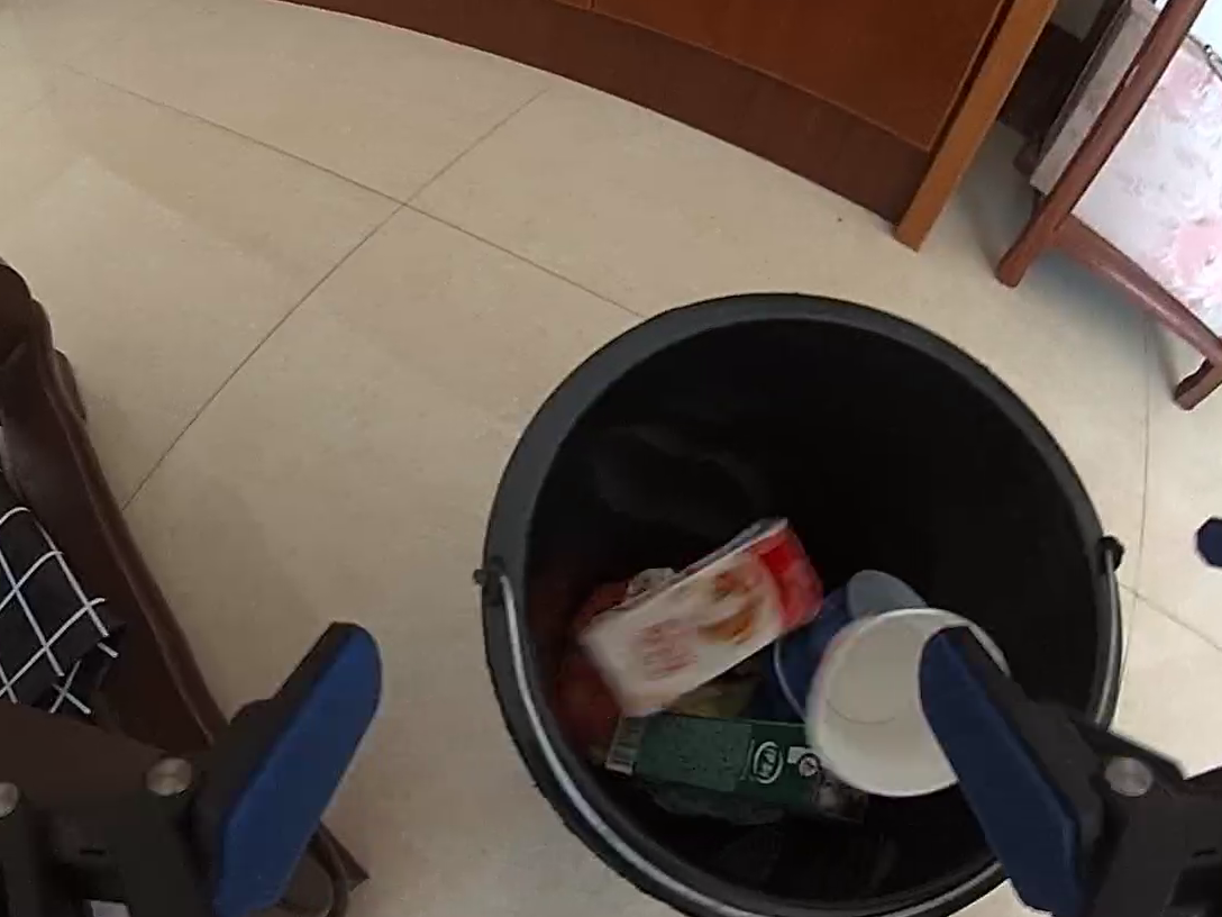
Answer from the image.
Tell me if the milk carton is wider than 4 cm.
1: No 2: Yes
2: Yes
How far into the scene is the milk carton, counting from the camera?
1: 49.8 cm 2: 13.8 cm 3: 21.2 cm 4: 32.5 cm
4: 32.5 cm
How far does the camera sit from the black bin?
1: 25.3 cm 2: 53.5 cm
1: 25.3 cm
